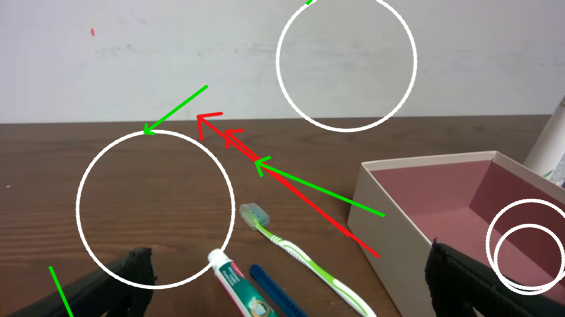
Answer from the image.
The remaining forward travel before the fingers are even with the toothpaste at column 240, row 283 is 11 centimetres.
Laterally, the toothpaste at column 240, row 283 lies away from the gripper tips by 4 centimetres left.
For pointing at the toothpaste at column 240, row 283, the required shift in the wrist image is down.
